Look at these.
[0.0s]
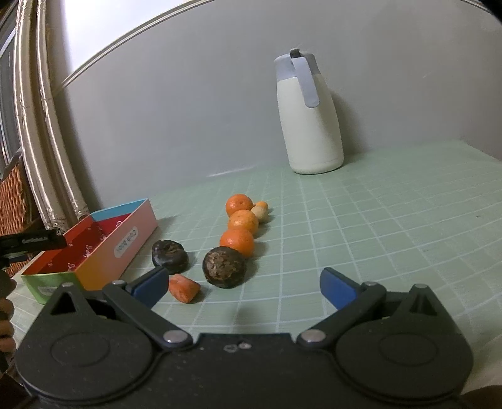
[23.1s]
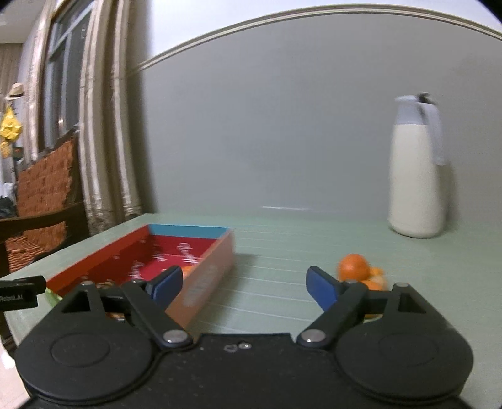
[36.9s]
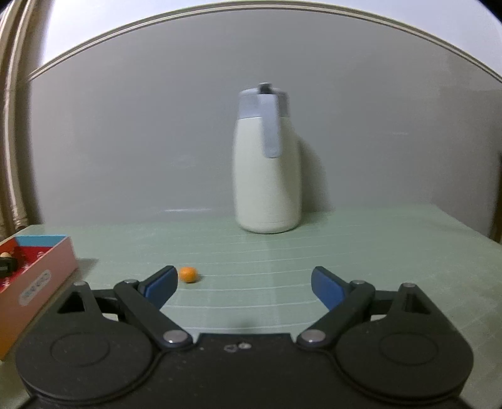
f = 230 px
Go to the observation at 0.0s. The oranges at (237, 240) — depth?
Around 25.8 cm.
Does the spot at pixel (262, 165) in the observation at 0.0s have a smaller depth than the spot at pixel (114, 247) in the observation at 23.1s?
No.
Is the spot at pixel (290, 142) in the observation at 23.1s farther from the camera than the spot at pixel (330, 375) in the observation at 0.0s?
Yes.
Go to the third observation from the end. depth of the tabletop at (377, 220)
Around 27.2 cm.
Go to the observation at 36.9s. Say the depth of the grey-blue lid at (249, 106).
Around 39.4 cm.
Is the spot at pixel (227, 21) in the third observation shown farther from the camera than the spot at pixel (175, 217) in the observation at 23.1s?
No.
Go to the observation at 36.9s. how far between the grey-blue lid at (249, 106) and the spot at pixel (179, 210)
Around 31.8 cm.
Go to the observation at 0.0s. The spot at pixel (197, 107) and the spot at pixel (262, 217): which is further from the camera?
The spot at pixel (197, 107).
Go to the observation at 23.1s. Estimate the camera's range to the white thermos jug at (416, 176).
Around 34.1 cm.
